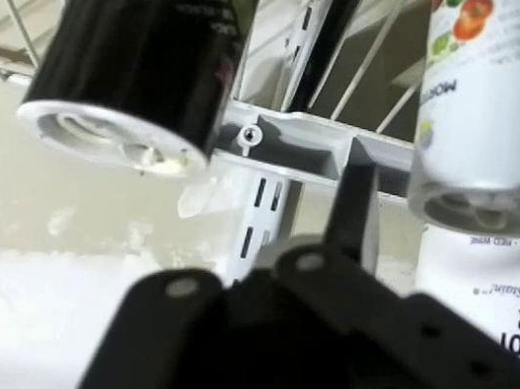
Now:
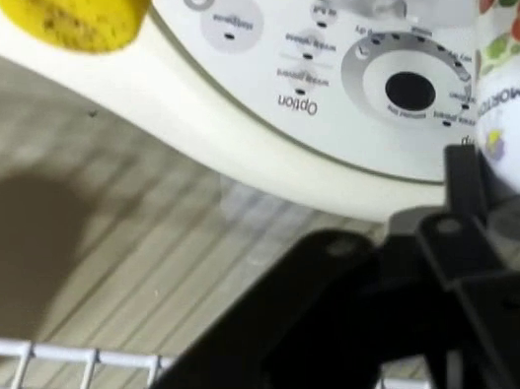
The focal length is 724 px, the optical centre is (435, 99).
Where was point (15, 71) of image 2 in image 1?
out of view
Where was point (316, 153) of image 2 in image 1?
out of view
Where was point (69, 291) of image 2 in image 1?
out of view
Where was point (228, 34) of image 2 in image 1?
out of view
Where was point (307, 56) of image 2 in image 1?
out of view
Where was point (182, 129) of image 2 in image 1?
out of view
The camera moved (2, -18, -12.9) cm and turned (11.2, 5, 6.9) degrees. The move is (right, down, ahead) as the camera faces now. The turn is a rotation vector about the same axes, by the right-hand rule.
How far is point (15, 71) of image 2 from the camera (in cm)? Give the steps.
Same point in image 1: out of view, so can't triangulate
Estimated depth ≈ 70.3 cm
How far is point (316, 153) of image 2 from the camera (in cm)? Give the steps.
Same point in image 1: out of view, so can't triangulate
Estimated depth ≈ 45.7 cm
